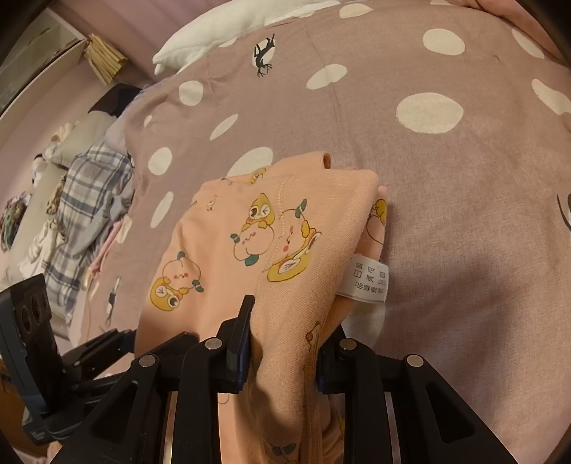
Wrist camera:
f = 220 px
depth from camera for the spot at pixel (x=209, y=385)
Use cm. 5.5 cm.
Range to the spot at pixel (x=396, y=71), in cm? 20.1 cm.
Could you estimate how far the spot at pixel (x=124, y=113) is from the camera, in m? 0.736 m.
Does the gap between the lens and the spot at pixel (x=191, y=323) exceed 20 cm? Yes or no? No.
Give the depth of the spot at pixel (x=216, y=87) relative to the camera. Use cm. 41.0 cm.
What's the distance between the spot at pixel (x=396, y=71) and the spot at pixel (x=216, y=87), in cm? 37.7 cm.
